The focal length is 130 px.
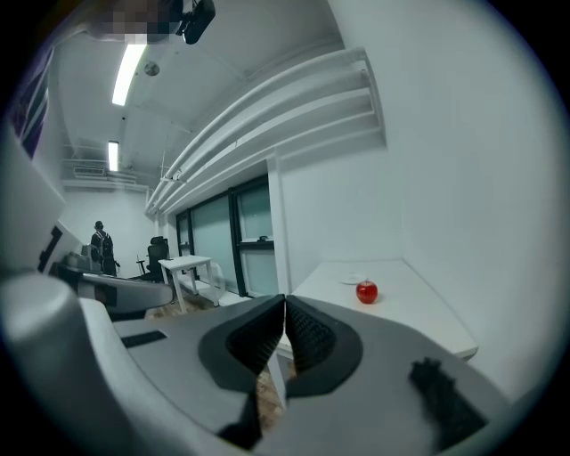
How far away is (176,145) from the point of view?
7.667ft

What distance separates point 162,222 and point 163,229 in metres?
0.26

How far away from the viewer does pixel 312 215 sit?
3.575 feet

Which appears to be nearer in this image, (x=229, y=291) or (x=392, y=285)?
(x=392, y=285)

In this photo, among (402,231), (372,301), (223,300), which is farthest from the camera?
(223,300)

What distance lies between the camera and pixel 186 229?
302.0 centimetres

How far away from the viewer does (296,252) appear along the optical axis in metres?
1.18

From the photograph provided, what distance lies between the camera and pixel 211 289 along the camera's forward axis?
1754 millimetres

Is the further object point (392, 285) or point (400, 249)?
point (400, 249)

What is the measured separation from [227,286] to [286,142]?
2365mm

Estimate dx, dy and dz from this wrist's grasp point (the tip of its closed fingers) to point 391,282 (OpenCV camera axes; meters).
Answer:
(0.499, 0.201, 0.402)

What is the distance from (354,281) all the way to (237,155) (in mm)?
1721

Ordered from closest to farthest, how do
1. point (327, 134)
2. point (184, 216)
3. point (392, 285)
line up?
point (392, 285) < point (327, 134) < point (184, 216)

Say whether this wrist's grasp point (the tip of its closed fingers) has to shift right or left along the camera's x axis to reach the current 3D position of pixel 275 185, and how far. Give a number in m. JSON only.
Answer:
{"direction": "left", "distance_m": 0.092}

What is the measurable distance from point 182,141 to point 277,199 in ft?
10.10

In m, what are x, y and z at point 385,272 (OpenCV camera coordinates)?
(0.556, 0.245, 0.636)

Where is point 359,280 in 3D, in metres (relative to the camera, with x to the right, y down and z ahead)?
(0.367, 0.259, 0.602)

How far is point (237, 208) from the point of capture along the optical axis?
6.398 feet

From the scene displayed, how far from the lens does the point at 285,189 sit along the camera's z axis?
1.21m

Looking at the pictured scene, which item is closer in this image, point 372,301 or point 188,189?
point 372,301

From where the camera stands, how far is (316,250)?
42.59 inches

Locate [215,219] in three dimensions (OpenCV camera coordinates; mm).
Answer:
(-1303, -166, 2284)

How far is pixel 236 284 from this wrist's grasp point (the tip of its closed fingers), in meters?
2.27

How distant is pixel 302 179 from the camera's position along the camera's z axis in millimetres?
1119

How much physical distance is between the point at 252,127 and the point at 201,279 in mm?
3158

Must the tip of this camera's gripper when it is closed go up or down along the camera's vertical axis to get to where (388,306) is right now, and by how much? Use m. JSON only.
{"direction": "down", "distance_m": 0.222}

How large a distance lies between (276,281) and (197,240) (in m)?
2.20
